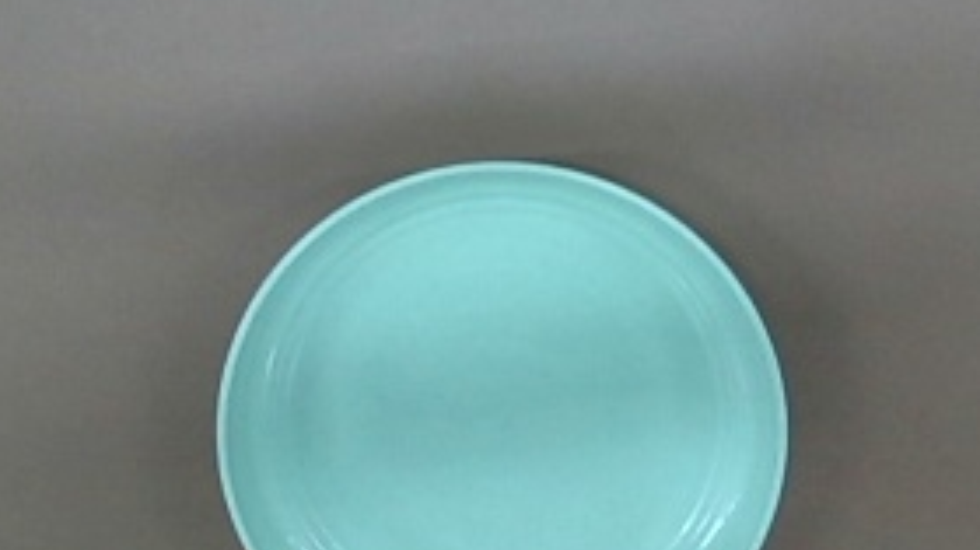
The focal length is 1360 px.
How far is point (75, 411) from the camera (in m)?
0.498
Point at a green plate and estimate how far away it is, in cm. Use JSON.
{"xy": [502, 404], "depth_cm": 49.3}
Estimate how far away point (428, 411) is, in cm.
49.3
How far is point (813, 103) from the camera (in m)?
0.477
